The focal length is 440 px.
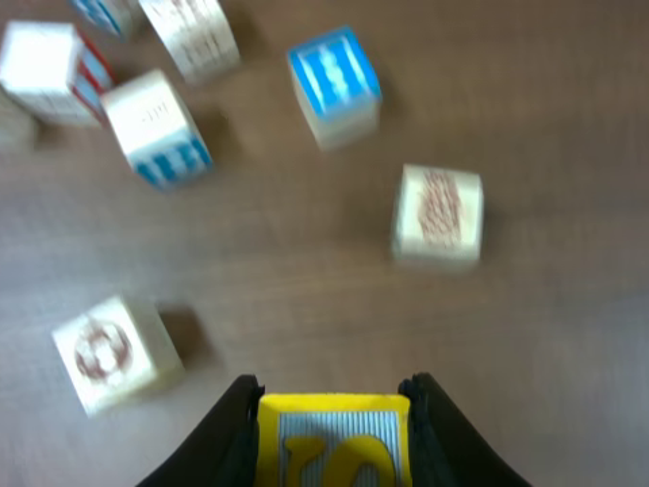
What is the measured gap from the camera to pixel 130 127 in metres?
0.183

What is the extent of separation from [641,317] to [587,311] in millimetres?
23

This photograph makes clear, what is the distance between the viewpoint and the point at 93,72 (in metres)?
0.206

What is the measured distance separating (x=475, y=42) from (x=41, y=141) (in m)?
0.221

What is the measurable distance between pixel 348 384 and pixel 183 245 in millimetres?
96

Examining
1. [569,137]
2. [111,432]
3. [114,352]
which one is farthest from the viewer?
[569,137]

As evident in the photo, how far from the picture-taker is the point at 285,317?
19.1 cm

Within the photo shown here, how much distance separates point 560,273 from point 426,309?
6.2 centimetres

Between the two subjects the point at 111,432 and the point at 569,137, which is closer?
the point at 111,432

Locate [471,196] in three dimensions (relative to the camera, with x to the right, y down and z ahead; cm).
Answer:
(5.7, -1.8, 16.8)

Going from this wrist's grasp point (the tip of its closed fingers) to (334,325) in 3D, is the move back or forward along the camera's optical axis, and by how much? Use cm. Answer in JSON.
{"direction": "forward", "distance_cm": 9.4}

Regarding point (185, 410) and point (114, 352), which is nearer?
point (114, 352)

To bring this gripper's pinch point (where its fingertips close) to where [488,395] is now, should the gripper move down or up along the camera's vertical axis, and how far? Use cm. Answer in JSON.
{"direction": "down", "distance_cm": 2.9}

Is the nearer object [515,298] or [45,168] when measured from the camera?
[515,298]

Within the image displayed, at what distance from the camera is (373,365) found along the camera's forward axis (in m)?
0.184

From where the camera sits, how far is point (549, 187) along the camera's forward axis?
0.198m

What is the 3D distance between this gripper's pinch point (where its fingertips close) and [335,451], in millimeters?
16

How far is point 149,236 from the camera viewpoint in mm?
203

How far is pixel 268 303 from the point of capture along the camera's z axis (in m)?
0.193

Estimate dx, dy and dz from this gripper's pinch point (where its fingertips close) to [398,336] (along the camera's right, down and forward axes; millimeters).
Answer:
(30, 6, 91)

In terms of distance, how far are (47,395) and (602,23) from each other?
31.5 cm

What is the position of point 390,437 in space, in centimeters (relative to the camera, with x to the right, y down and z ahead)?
(1.2, 3.6, 8.0)

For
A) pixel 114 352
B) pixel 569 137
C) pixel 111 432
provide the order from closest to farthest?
pixel 114 352 → pixel 111 432 → pixel 569 137

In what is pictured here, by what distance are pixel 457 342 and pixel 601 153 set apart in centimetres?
11.3

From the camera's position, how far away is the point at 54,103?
0.657 ft

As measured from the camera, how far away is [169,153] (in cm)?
18.4

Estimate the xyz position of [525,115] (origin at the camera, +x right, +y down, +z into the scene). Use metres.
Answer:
(0.097, -0.061, 0.207)
